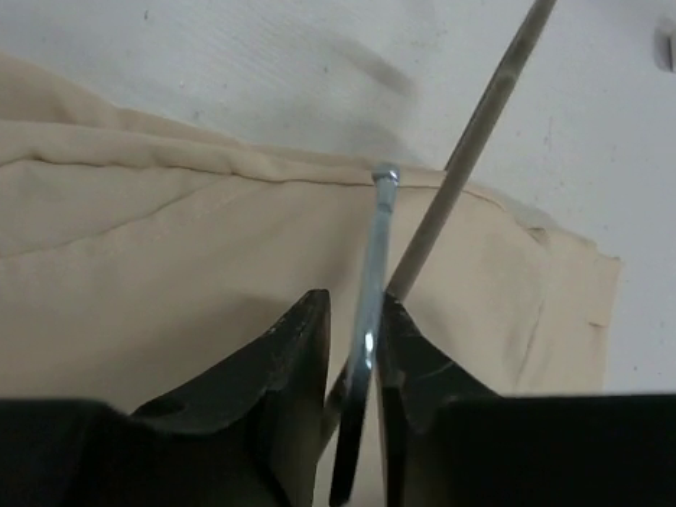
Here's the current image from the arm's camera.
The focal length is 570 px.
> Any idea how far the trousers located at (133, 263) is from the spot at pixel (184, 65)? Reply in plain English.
The segment joining the trousers located at (133, 263) and the spot at pixel (184, 65) has a length of 8.3cm.
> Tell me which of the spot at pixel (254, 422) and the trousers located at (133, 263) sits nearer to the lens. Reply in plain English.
Comparing the spot at pixel (254, 422) and the trousers located at (133, 263), the smaller distance from the camera belongs to the spot at pixel (254, 422).
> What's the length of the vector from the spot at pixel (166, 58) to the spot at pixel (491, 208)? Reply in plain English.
Straight-line distance, the spot at pixel (166, 58) to the spot at pixel (491, 208): 18.8cm.
